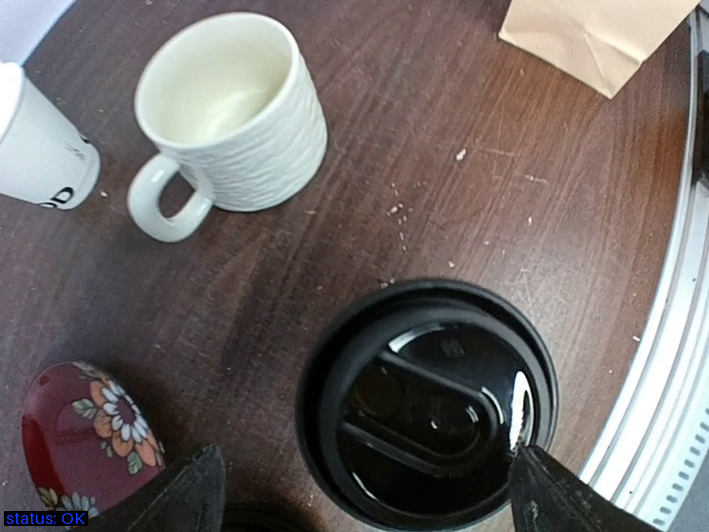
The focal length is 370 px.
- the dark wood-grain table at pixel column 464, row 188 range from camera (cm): 23.6
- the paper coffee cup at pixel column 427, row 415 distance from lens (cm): 11.4
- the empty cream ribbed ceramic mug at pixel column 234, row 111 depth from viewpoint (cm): 23.3
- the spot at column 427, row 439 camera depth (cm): 11.4
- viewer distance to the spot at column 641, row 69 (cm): 25.2
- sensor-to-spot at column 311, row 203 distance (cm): 23.6
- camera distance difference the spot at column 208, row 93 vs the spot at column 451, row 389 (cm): 9.4
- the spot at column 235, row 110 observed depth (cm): 23.3
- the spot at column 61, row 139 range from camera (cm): 19.1
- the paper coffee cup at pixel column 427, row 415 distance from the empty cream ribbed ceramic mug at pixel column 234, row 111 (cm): 22.8
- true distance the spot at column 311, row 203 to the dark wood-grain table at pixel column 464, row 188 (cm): 10.1
